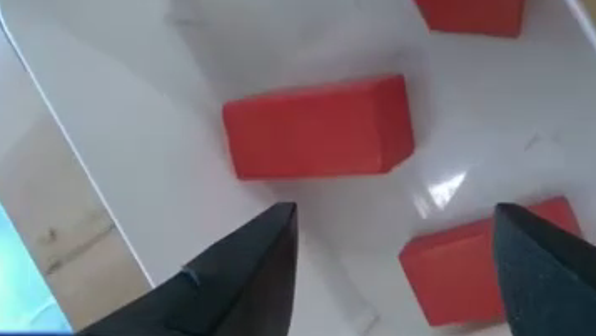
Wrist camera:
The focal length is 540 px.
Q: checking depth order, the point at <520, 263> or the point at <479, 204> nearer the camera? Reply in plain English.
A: The nearer one is the point at <520, 263>.
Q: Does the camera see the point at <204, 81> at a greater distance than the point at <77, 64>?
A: Yes.
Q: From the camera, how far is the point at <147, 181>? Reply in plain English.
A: It's about 182 millimeters away.
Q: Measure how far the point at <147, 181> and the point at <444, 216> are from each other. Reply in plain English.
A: Close to 107 millimeters.
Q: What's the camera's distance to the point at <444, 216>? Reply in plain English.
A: The depth is 201 millimeters.
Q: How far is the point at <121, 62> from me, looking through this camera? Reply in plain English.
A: Maybe 192 millimeters.
